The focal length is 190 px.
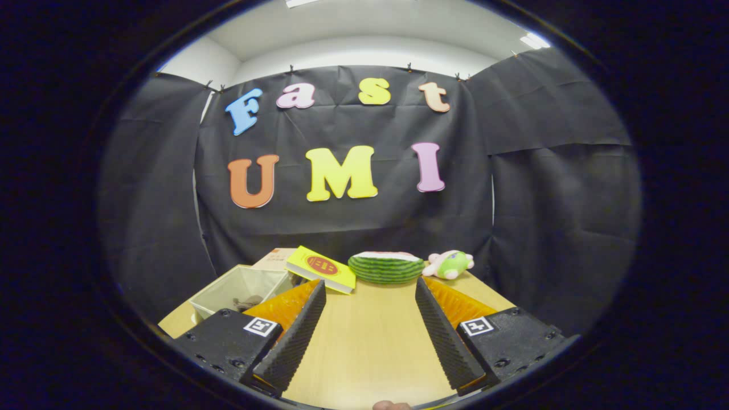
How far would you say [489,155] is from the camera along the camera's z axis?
3.221ft

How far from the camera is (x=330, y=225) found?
941 millimetres

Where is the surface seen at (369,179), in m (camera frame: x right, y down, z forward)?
(-0.004, -0.197, 0.963)

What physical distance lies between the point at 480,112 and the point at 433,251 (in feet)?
3.73

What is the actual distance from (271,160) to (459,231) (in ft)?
3.86

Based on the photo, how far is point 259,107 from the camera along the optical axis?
0.86 meters

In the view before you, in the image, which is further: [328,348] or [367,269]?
[367,269]

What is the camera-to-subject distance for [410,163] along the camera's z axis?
97.2 centimetres

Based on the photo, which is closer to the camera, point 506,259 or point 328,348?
point 328,348

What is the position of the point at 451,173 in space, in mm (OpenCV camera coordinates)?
(481, -264, 1004)

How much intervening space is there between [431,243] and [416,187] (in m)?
0.38

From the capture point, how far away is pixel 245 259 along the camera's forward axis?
0.88 metres

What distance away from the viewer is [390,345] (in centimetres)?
35.0

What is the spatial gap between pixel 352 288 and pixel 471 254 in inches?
32.27

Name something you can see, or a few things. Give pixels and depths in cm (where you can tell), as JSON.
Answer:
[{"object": "bare light wooden tabletop", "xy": [370, 341], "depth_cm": 36.8}, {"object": "small green-and-pink plush toy", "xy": [451, 264], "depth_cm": 63.3}, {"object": "striped green watermelon toy", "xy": [386, 266], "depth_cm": 64.7}, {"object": "yellow book", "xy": [320, 269], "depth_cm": 64.5}, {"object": "clear plastic storage box", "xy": [239, 287]}]

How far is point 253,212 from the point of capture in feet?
2.88

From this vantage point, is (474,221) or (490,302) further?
(474,221)

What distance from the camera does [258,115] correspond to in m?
0.87
